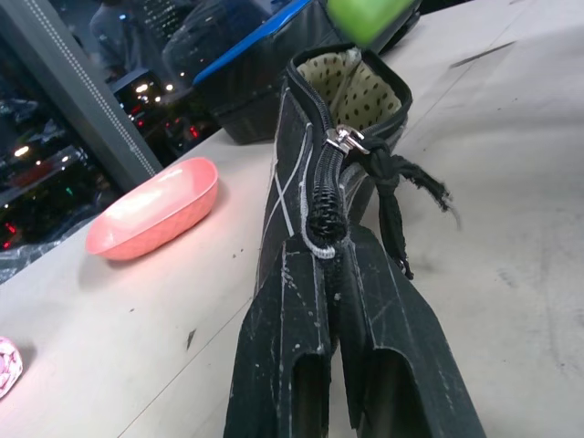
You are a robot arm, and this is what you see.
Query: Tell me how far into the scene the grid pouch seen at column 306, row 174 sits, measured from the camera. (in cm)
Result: 11.0 cm
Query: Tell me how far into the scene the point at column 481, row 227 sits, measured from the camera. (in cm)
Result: 19.0 cm
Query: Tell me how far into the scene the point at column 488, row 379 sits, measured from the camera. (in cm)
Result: 12.7 cm
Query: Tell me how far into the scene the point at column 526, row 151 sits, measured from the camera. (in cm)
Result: 22.6 cm
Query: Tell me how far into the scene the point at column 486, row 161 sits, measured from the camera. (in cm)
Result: 23.5 cm
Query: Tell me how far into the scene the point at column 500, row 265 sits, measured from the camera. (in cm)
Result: 16.6 cm
